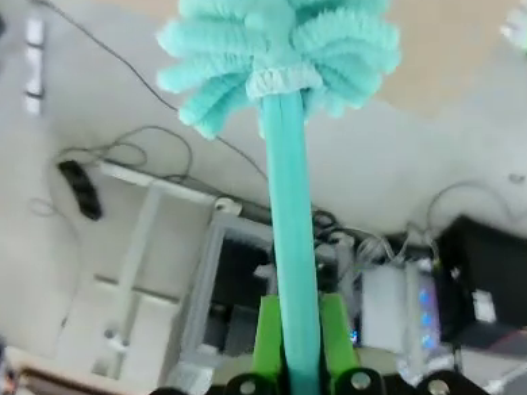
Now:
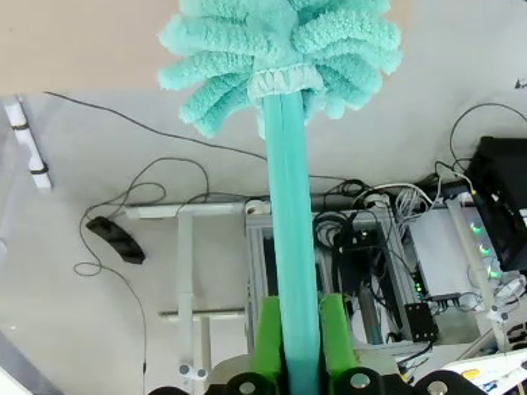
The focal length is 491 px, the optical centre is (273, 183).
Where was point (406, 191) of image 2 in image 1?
[371, 240]
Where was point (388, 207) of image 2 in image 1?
[350, 249]
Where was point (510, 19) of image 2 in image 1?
out of view
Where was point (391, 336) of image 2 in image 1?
hidden
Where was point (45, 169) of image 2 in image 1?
[40, 95]
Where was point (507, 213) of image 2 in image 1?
[461, 290]
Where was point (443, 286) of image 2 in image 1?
[378, 339]
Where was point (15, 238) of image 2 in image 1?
out of view
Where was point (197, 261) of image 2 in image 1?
[151, 237]
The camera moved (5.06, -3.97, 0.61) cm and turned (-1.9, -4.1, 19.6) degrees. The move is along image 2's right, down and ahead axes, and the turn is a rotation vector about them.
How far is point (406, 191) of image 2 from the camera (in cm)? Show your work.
Same point in image 1: (371, 240)
Lens distortion: small
With the camera's turn undone = (371, 240) rotated by (1.9, 4.1, -19.6) degrees = (418, 182)
Shift in x = 418 − 406 = 12 px
Pixels from centre = 418 − 273 = 145 px
Depth = (focal length × move right − pixels from centre × move ahead) ÷ shift = (491 × 5.06 − 145 × 0.61) ÷ 12 = (2484.46 − 88.45) ÷ 12 = 2396.01 ÷ 12 = 199.7 cm
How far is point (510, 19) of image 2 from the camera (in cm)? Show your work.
Same point in image 1: out of view, so can't triangulate
Estimated depth ≈ 142.2 cm
